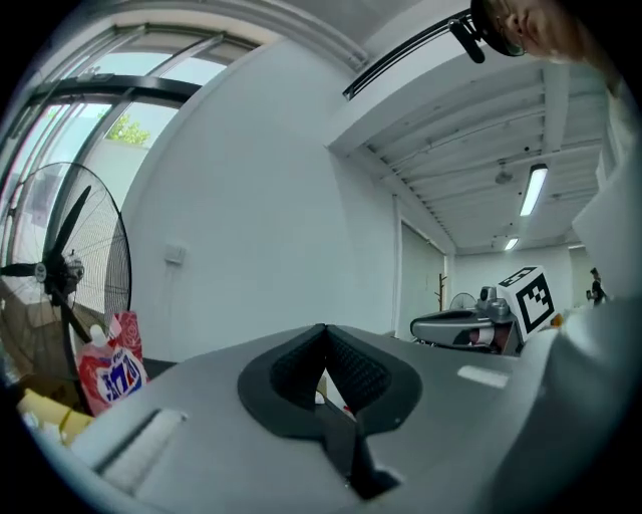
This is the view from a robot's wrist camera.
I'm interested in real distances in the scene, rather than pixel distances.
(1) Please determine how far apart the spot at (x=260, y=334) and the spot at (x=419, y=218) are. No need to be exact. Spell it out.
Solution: Two hundred seventy-five centimetres.
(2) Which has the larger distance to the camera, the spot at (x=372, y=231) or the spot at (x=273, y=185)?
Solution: The spot at (x=372, y=231).
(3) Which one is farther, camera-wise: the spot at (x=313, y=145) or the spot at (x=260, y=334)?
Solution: The spot at (x=313, y=145).
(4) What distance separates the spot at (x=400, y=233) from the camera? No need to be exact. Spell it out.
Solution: One hundred seventy-four centimetres.
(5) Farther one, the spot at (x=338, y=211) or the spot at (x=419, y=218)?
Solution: The spot at (x=419, y=218).
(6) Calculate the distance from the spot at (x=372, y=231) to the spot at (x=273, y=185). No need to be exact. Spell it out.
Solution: Ninety-eight centimetres.
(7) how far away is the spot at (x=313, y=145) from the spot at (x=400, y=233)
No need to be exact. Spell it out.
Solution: One hundred thirty-nine centimetres.
